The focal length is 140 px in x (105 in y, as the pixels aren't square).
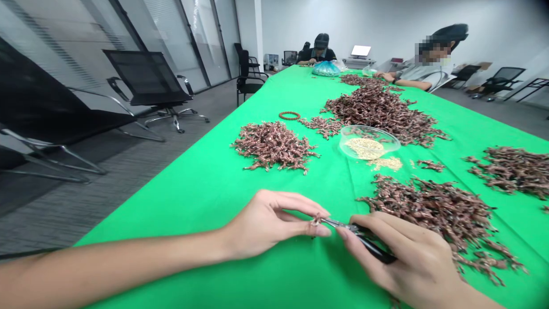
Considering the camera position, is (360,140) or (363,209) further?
(360,140)

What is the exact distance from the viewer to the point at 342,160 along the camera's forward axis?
339mm

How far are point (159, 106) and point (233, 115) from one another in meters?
1.575

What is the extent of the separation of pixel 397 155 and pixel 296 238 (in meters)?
0.384

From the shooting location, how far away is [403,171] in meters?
0.312

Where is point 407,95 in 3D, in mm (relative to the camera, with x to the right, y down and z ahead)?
(934, -549, 890)

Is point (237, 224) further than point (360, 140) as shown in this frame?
No

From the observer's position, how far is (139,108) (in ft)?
4.732

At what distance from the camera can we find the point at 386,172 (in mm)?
307

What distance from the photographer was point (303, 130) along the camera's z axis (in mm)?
456

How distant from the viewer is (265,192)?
0.182 metres

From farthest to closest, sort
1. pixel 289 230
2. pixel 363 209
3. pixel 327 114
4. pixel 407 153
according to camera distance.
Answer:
pixel 327 114
pixel 407 153
pixel 363 209
pixel 289 230

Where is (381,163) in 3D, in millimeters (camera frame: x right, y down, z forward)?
(271, 31, 331)

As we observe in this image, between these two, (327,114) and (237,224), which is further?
(327,114)

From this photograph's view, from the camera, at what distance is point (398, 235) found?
5.12 inches

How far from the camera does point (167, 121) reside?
5.954 ft

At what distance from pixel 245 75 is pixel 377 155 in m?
2.276

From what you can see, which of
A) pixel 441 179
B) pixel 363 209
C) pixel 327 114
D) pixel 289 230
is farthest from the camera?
pixel 327 114

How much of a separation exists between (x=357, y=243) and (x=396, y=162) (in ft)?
1.025

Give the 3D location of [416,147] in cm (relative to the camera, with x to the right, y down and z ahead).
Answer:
(43.1, -2.7, 38.7)

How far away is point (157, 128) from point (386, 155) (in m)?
2.205

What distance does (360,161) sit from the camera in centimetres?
33.8

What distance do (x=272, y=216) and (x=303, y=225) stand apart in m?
0.042
